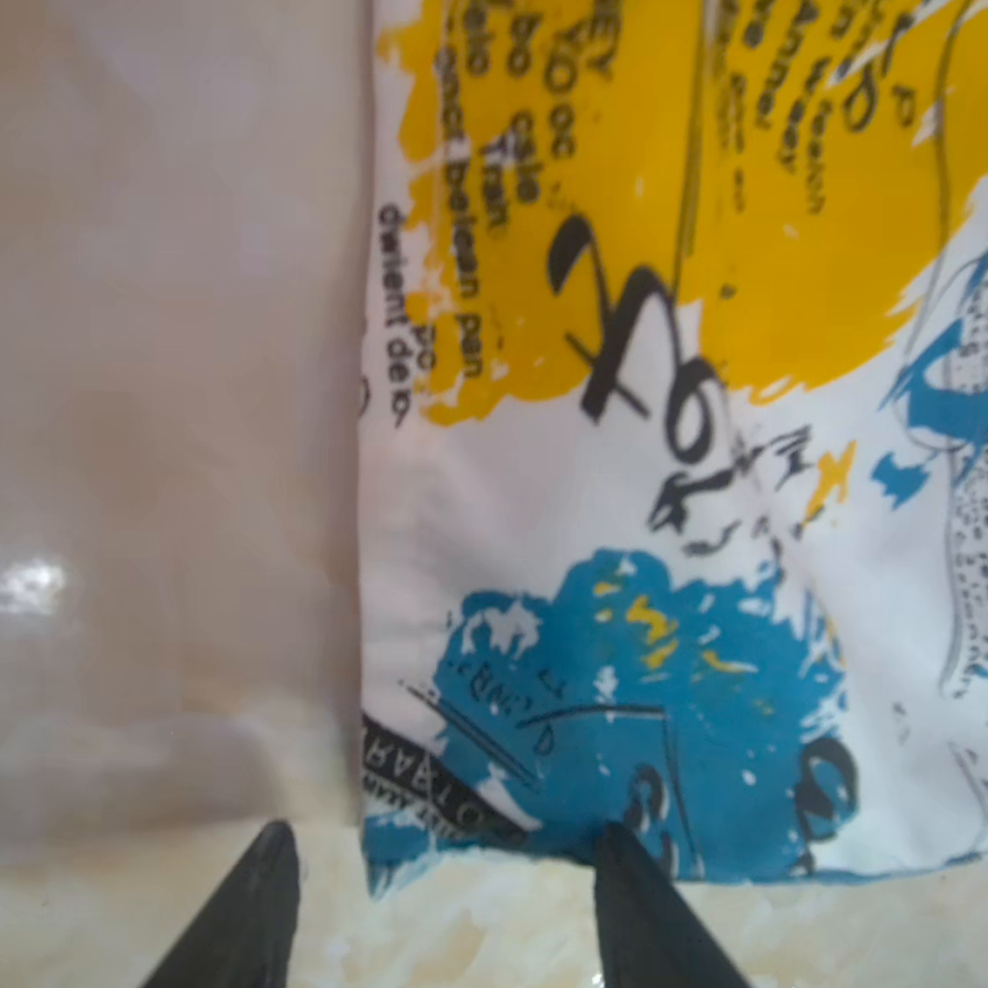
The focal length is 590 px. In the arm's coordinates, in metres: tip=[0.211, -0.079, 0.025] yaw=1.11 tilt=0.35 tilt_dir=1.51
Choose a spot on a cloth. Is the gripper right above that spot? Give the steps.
Cloth: pixel (833, 416)
Going straight down, the gripper lands at: (429, 829)
Gap right in the picture ≈ 0.083 m
Gap up in the picture ≈ 0.060 m
Picture right, in the arm's axes = (cos(yaw), sin(yaw)) = (cos(1.11), sin(1.11)) = (0.445, 0.896)
Picture up, in the arm's axes = (-sin(yaw), cos(yaw)) = (-0.896, 0.445)
Move = gap right × picture right + gap up × picture up = 0.083 × (0.445, 0.896) + 0.060 × (-0.896, 0.445) = (-0.017, 0.101) m
New position = tip + move = (0.211, -0.079) + (-0.017, 0.101) = (0.194, 0.022) m
Distance to move = √((-0.017)² + 0.101²) = 0.102 m
Lined up (within 0.02 m)? 0.102 ≥ 0.02, so no
